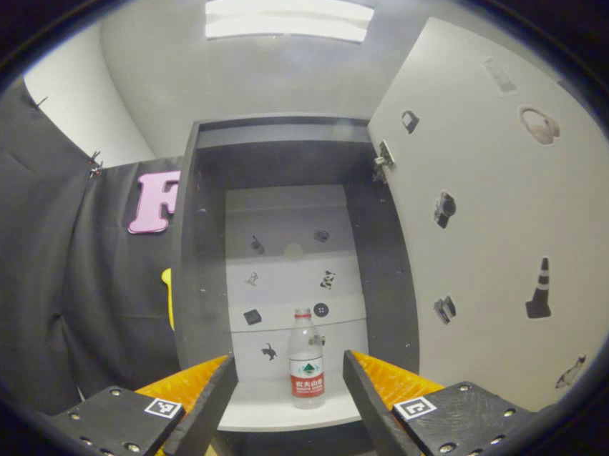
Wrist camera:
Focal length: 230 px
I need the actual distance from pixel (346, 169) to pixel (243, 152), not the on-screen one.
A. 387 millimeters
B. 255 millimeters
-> B. 255 millimeters
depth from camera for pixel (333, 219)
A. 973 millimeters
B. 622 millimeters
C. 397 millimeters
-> B. 622 millimeters
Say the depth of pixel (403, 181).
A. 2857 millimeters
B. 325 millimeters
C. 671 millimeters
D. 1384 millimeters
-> B. 325 millimeters
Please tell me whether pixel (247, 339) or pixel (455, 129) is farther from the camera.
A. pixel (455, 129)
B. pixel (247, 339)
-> B. pixel (247, 339)
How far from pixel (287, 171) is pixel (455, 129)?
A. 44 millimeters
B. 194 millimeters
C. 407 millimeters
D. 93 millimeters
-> C. 407 millimeters
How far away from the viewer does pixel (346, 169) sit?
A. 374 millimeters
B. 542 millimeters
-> B. 542 millimeters
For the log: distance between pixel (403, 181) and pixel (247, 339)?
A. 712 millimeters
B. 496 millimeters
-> B. 496 millimeters
